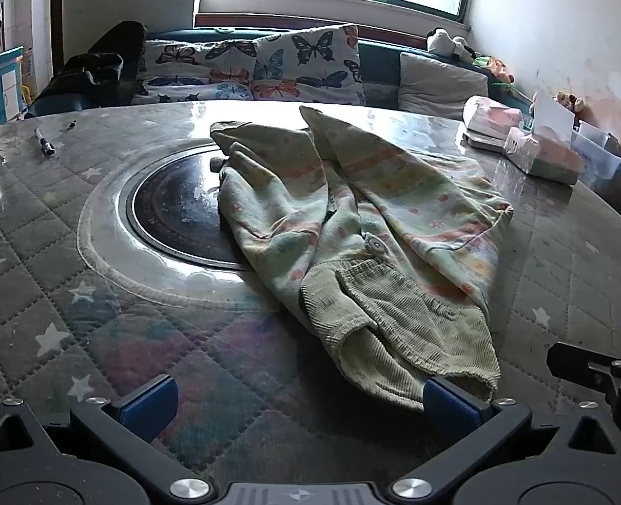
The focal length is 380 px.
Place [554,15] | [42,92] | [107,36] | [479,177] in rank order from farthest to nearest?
[554,15], [107,36], [42,92], [479,177]

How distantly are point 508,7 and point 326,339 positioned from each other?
301.1 centimetres

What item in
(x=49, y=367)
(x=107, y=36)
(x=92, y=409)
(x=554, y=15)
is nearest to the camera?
(x=92, y=409)

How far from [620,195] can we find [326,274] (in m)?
1.993

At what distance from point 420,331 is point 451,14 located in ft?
10.830

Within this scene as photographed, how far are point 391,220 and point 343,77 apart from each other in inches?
71.19

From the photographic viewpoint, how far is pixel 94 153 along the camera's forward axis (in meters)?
0.409

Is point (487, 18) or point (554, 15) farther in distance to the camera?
point (487, 18)

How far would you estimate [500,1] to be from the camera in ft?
7.013

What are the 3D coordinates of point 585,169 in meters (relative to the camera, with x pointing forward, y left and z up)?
(1.453, -1.314, 0.431)

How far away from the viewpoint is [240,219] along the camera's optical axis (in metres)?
0.292

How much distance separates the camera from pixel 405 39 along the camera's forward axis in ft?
7.602

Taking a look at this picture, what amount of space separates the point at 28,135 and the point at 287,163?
443 mm

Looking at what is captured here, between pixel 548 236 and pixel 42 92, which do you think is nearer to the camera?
pixel 548 236

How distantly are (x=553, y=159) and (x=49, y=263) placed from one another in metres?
0.672

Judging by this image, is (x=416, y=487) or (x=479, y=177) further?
(x=479, y=177)

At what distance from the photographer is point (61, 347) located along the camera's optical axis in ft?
0.609

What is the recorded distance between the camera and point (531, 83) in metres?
2.036

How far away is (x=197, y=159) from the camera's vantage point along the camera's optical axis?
1.348ft

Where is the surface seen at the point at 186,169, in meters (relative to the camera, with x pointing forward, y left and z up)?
(0.390, 0.133, 0.091)

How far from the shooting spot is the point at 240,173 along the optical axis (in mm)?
376

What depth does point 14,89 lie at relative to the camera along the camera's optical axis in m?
2.471

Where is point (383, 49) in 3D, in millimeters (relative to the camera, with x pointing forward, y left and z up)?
(1951, -417, 1172)
